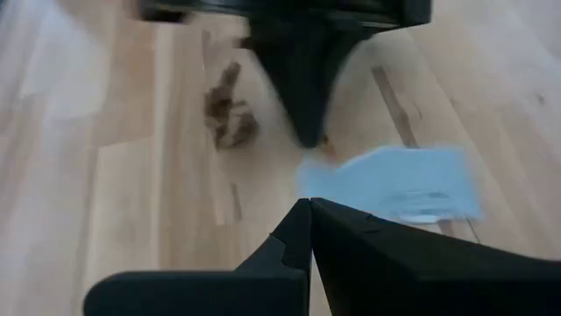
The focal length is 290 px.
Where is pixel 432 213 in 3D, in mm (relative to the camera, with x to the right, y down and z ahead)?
(92, 33, 172)

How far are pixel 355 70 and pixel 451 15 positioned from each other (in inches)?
4.05

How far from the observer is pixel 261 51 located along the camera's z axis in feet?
0.547

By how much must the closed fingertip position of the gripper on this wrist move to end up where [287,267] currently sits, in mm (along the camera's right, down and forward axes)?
(-9, 4, -50)

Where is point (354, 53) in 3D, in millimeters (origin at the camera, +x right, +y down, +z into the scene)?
(60, -88, 234)

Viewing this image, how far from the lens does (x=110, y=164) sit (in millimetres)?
213

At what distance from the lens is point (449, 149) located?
188 millimetres

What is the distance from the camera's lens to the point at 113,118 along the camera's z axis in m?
0.233

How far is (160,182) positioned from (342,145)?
131 millimetres

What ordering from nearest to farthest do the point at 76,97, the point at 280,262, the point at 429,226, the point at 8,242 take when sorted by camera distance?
the point at 280,262, the point at 429,226, the point at 8,242, the point at 76,97

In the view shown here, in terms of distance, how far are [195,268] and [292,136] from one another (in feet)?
0.354

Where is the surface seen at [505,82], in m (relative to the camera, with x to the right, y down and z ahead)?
(0.164, -0.056, 0.206)

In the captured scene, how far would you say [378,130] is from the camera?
201 millimetres

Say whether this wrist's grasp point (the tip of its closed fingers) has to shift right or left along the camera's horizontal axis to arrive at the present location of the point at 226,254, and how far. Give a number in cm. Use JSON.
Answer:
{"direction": "left", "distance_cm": 4.4}

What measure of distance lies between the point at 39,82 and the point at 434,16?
1.188 ft

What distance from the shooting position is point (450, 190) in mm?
176

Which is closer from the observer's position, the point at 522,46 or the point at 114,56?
the point at 522,46

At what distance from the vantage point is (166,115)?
0.228 meters

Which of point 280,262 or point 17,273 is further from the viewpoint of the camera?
point 17,273

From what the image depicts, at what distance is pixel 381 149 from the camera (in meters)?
0.194

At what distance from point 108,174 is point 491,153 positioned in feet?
0.879

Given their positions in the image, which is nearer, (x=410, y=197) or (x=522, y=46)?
(x=410, y=197)

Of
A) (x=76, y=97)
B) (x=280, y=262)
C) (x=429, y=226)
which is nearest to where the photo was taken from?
(x=280, y=262)

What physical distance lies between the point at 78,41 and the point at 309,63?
0.260 metres

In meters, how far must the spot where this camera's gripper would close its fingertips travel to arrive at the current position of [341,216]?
0.029

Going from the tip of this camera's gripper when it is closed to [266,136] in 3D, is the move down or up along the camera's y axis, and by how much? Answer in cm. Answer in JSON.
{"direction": "up", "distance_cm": 3.6}

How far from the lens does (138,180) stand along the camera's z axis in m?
0.204
